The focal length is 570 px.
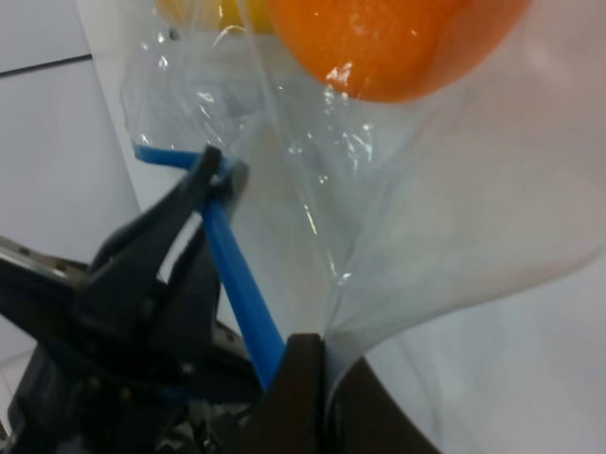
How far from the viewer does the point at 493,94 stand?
0.180m

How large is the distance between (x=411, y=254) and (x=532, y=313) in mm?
57

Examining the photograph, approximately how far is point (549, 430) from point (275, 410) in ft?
0.549

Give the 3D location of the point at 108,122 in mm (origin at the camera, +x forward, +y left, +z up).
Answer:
(720, 241, 136)

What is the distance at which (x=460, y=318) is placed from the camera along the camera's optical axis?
23.4cm

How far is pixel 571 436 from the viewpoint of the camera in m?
0.206

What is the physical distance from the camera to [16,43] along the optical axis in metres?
0.638

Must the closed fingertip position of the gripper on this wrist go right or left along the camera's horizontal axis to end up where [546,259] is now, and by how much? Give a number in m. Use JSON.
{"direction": "right", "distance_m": 0.074}

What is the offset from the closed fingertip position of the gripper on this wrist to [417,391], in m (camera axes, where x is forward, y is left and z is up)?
(0.163, -0.053, -0.048)

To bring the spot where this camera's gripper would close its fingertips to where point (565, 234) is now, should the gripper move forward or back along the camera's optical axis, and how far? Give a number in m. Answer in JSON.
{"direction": "forward", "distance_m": 0.057}

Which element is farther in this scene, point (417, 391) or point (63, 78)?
point (63, 78)

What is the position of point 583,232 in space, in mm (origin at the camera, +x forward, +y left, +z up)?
(172, -84, 0)

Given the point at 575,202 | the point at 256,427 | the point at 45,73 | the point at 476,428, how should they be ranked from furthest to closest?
1. the point at 45,73
2. the point at 476,428
3. the point at 575,202
4. the point at 256,427

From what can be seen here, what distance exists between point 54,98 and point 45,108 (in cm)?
1.5

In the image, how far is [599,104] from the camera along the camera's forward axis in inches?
6.07

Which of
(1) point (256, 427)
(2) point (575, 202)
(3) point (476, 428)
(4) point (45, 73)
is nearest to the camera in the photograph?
(1) point (256, 427)

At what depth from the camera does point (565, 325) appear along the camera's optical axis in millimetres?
190

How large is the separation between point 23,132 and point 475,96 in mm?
630

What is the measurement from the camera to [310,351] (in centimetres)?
10.6

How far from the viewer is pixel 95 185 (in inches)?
29.65

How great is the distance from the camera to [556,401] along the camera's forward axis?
20.7 cm

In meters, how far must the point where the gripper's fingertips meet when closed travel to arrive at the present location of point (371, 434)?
0.039

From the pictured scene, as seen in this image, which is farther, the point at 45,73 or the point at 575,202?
the point at 45,73

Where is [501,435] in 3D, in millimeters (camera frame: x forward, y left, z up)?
(240, -84, -85)

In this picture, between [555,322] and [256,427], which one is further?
[555,322]

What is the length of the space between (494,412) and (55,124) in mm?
623

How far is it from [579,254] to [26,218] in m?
0.707
